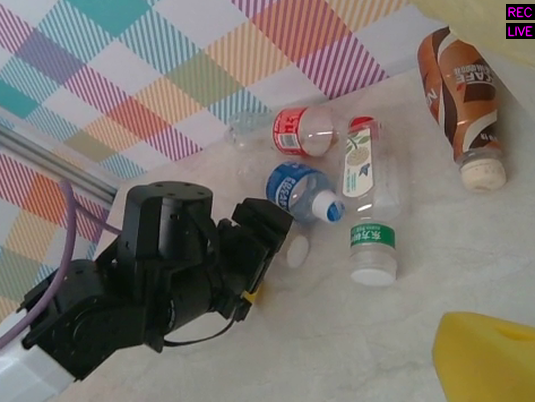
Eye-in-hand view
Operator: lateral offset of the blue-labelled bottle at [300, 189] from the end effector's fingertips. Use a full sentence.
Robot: The side-to-side move that centers the gripper on the blue-labelled bottle at [300, 189] is 10.2 centimetres to the right.
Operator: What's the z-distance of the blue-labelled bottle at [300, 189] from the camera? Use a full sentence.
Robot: From where the picture was taken, the blue-labelled bottle at [300, 189] is about 48.6 centimetres away.
